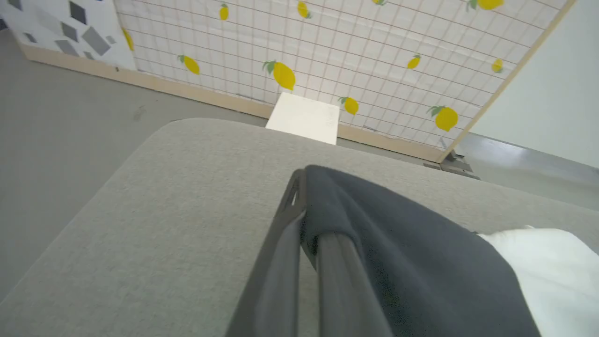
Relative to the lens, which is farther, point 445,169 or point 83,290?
point 445,169

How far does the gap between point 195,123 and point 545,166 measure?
1.50m

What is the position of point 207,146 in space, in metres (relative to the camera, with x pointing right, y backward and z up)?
(-0.126, -0.322, 0.019)

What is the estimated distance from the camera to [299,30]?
68.4 centimetres

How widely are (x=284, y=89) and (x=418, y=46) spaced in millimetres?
442

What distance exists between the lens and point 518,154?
1.05 m

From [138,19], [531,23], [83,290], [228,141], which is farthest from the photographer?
[138,19]

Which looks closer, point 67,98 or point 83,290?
point 83,290

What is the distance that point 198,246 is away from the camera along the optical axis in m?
0.22

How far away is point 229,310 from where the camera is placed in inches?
7.34

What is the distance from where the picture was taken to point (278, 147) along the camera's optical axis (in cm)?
33.8

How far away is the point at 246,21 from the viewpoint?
0.69 meters

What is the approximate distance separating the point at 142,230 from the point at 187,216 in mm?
43

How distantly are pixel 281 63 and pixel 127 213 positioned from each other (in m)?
0.66

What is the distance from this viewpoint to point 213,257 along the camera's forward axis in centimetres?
21.5

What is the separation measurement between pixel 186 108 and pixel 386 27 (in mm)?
765

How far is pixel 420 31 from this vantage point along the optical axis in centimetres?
63.0

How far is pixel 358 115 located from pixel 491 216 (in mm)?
603

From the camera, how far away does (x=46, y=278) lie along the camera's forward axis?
18.4 centimetres

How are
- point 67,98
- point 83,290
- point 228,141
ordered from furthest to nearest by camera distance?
1. point 67,98
2. point 228,141
3. point 83,290

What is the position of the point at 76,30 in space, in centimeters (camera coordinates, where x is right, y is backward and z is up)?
(-80.0, -79.1, 47.0)

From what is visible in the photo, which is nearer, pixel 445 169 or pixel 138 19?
pixel 138 19

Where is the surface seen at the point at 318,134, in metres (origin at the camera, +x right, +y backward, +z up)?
(0.064, -0.708, 0.078)
